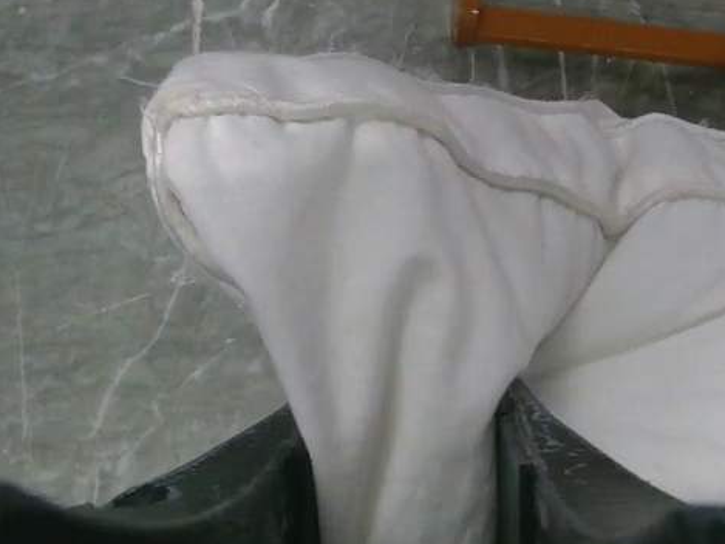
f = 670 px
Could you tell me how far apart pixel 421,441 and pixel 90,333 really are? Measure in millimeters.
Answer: 299 millimetres
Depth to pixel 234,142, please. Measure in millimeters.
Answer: 148 millimetres
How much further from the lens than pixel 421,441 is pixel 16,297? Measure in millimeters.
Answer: 256 millimetres
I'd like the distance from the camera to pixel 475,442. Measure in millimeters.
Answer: 136 millimetres
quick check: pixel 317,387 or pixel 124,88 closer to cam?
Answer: pixel 317,387
